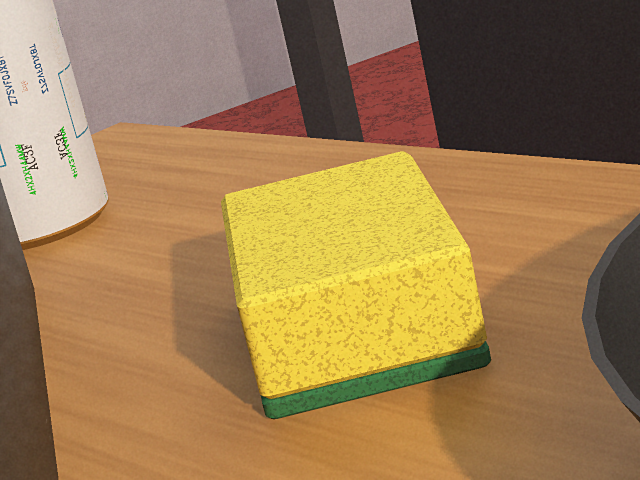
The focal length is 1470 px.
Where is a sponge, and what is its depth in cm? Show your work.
Pixel: (351, 285)
Edge pixels: (238, 309), (469, 252)
Apparent size = √((469 − 238)² + (309 − 252)²) = 238 px
Real size ≈ 6.5 cm
Depth = focal length × real size / apparent size = 1470 × 6.5 / 238 = 40.1 cm
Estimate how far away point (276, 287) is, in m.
0.41
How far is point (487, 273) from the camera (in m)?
0.48
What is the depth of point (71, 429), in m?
0.44
